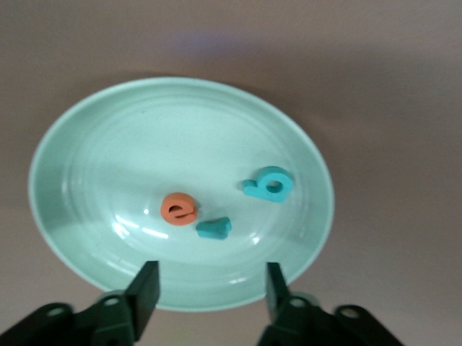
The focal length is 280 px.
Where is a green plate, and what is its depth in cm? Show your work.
Location: (65, 151)
Endpoints: (39, 144), (324, 242)
Apparent span = √((324 - 39)² + (242 - 144)²) = 301 px
True span ≈ 19.1 cm
Depth = focal length × true span / apparent span = 280 × 19.1 / 301 = 17.8 cm
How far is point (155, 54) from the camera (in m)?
0.158
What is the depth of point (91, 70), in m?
0.162
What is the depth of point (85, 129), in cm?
16.5
